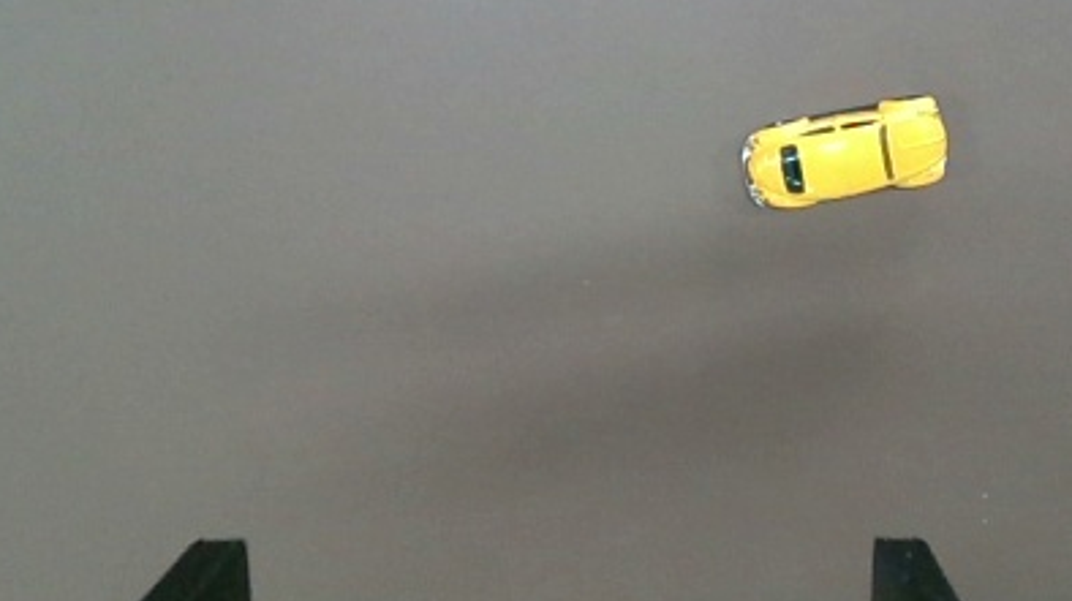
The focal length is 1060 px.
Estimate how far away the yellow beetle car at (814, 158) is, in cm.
55.6
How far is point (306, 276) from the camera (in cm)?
59.1
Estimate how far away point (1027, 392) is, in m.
0.594
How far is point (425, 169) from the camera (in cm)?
58.2
